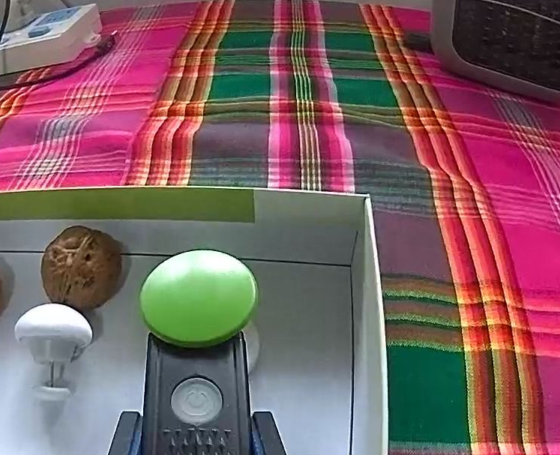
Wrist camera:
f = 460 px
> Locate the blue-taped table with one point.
The camera can't see the blue-taped table from here.
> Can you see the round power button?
yes
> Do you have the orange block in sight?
no
